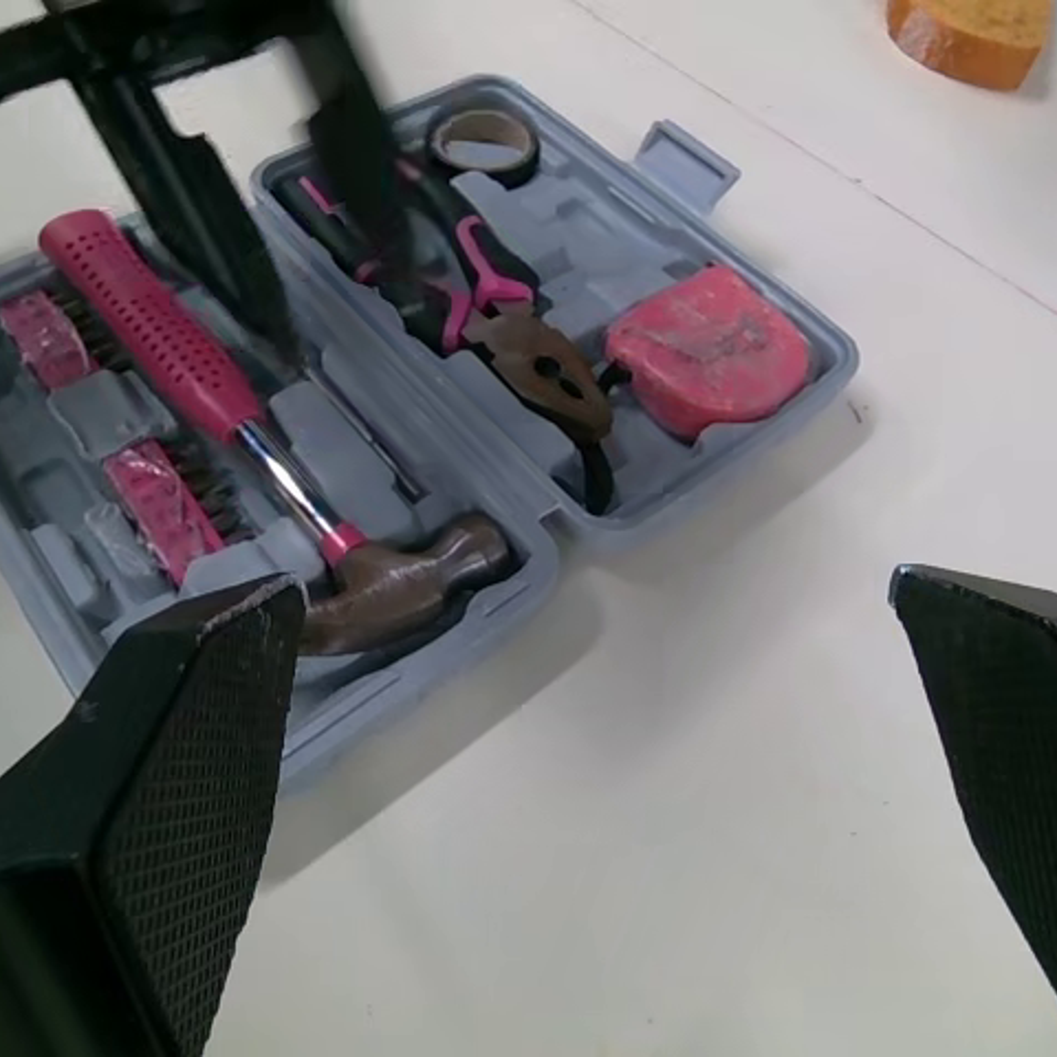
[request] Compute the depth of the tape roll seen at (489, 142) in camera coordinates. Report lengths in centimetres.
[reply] Approx. 34.0 cm
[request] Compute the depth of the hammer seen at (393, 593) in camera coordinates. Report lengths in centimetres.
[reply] Approx. 22.1 cm
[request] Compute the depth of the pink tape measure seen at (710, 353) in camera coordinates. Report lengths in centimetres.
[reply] Approx. 26.9 cm
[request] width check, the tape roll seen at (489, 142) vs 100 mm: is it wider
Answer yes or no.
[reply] No
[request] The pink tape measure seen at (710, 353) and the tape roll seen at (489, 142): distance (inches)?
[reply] Approx. 5.6 in
